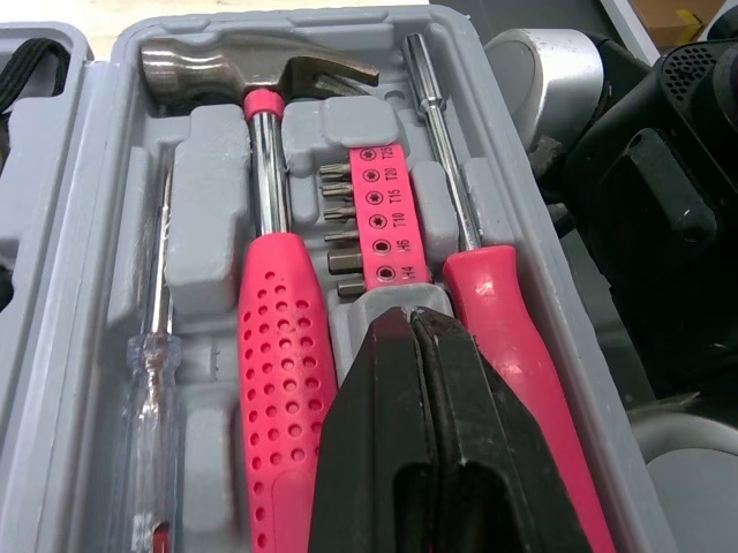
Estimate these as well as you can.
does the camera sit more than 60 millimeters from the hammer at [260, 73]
Yep.
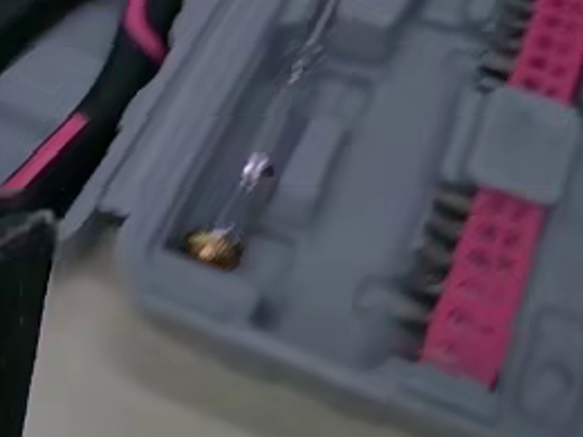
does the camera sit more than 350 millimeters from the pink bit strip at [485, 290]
Nope.
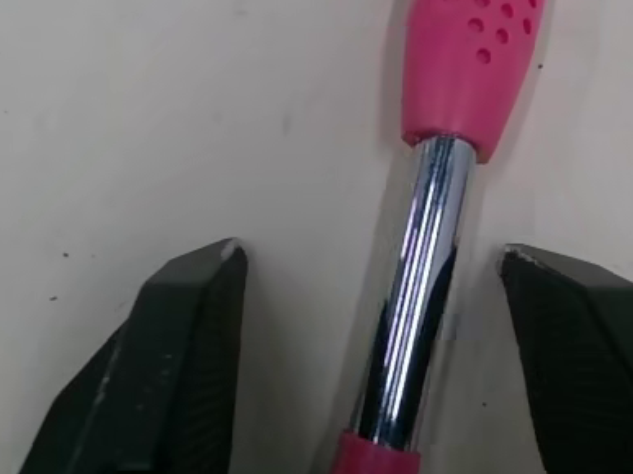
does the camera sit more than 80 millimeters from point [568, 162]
Yep.
